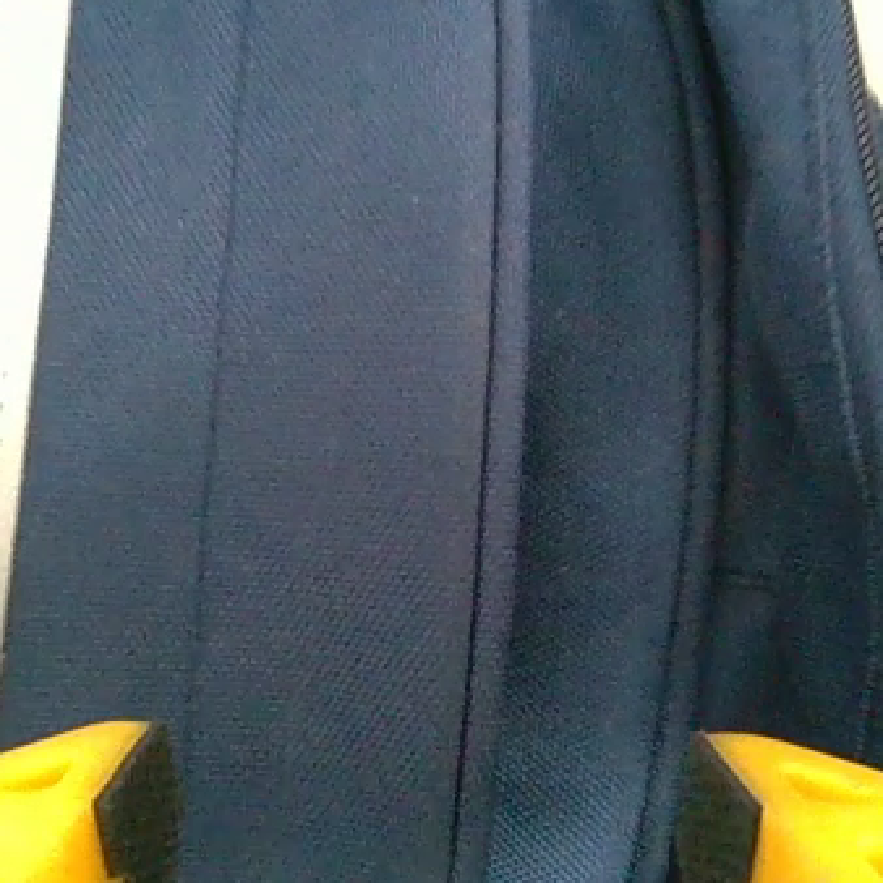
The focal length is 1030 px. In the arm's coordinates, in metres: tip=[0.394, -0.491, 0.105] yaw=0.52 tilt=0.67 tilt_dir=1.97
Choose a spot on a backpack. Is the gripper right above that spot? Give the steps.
Backpack: pixel (338, 291)
Spot straight below the gripper: (413, 755)
Offset right in the picture ≈ -0.009 m
Offset up in the picture ≈ 0.051 m
Picture right, in the arm's axes = (cos(yaw), sin(yaw)) = (cos(0.52), sin(0.52)) = (0.868, 0.497)
Picture up, in the arm's axes = (-sin(yaw), cos(yaw)) = (-0.497, 0.868)
Move = offset right × picture right + offset up × picture up = -0.009 × (0.868, 0.497) + 0.051 × (-0.497, 0.868) = (-0.033, 0.040) m
Goal = tip + move = (0.394, -0.491) + (-0.033, 0.040) = (0.361, -0.451) m
Distance to move = √((-0.033)² + 0.040²) = 0.052 m
Lined up (within 0.02 m)? 0.052 ≥ 0.02, so no
